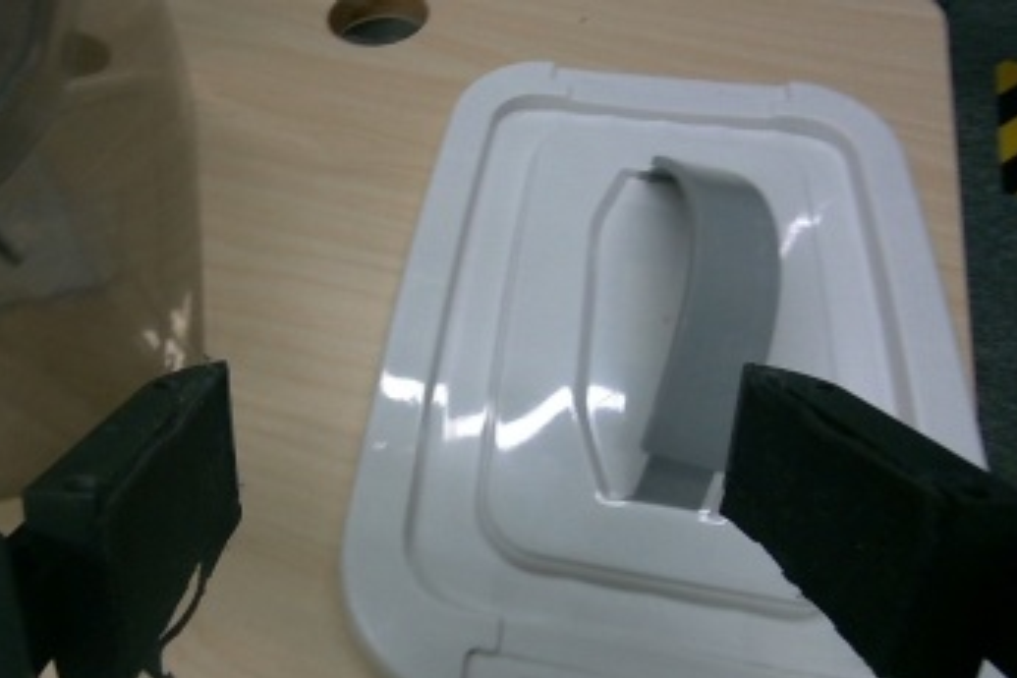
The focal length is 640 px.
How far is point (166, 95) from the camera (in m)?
0.285
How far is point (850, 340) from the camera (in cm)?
20.4
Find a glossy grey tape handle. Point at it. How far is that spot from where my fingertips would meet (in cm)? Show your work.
Where the fingertips would meet: at (473, 402), depth ≈ 11.2 cm
Glossy grey tape handle: at (726, 322), depth ≈ 16.6 cm
Forward = object depth - fingertip depth = 16.6 - 11.2 = 5.4 cm
Right of the fingertips ≈ 7.0 cm
Down from the fingertips ≈ -1.7 cm
Straight-line distance = √(forward² + right² + down²) = √(5.4² + 7.0² + (-1.7)²) = 9.0 cm
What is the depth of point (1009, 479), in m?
0.793
